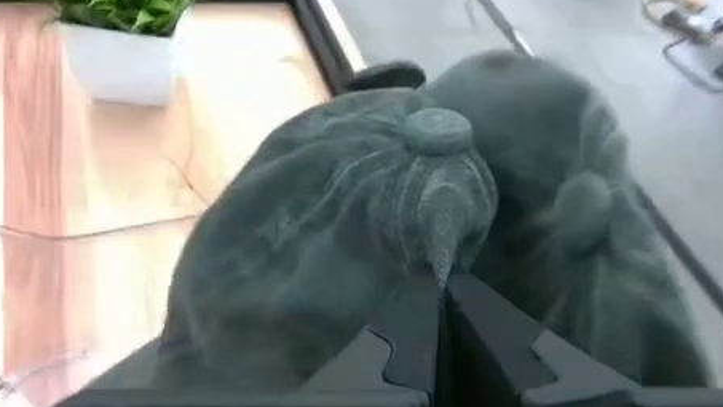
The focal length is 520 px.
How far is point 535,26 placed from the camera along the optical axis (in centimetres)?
226.1

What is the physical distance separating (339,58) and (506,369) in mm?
397

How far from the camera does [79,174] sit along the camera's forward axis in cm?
32.9

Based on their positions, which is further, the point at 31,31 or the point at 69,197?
the point at 31,31

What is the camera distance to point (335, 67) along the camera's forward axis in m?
0.429

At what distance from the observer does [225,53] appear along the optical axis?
1.401 ft

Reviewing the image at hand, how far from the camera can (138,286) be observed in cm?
29.6

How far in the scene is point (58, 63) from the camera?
0.380 m

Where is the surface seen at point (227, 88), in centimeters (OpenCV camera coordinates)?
(-10.3, -8.9, 40.4)

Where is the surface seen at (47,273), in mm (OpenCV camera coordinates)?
(-171, 38, 289)

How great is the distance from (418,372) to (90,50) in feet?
1.098

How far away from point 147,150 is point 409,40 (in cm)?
176.3

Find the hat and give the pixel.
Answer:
(355,206)

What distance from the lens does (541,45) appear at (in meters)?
2.168

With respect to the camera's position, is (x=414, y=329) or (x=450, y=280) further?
(x=450, y=280)

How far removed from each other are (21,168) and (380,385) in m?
0.339

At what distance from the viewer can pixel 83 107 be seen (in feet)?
1.186

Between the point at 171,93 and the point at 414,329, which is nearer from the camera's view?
the point at 414,329
